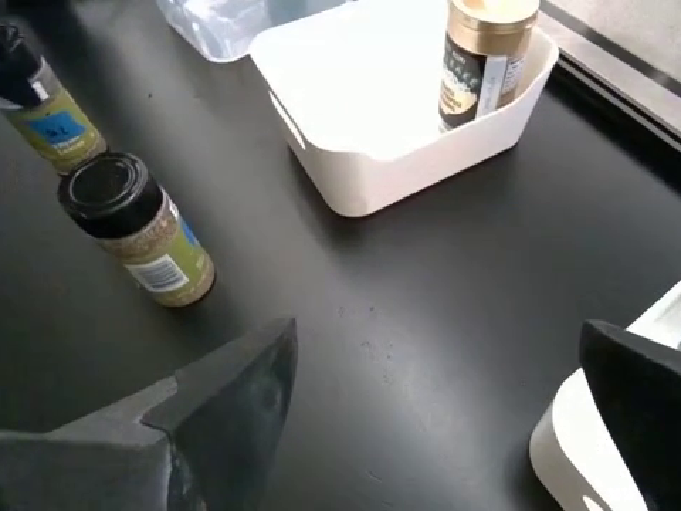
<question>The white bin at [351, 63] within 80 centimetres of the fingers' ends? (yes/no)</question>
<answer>yes</answer>
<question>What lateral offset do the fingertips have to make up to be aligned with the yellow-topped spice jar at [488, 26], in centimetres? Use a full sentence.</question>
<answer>Measured sideways from the fingers, the position of the yellow-topped spice jar at [488, 26] is 4.4 centimetres to the right.</answer>
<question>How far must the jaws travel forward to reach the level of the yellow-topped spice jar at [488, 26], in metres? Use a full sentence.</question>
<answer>Only counting the approach direction, the yellow-topped spice jar at [488, 26] is forward of the fingertip plane by 0.229 metres.</answer>
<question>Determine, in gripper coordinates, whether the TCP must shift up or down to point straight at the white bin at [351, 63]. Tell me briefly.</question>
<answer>Move up.</answer>
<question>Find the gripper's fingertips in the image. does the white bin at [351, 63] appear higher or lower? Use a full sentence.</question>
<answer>In the image, the white bin at [351, 63] appears higher than the gripper's fingertips.</answer>
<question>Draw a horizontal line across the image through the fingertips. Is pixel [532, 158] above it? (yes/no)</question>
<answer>Yes.</answer>
